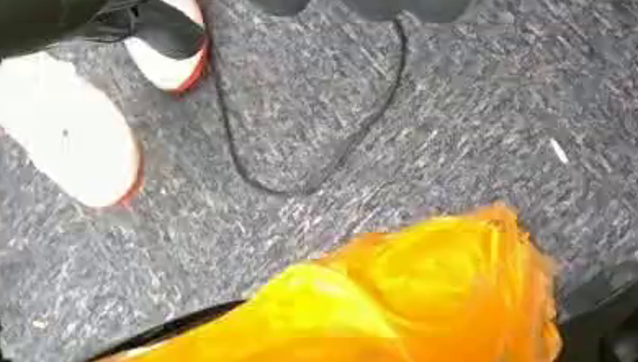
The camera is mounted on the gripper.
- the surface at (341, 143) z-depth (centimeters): 69.0
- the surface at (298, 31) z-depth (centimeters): 71.8
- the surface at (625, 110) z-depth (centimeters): 57.3
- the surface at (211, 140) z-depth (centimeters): 76.1
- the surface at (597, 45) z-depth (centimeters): 58.5
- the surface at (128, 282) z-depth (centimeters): 80.8
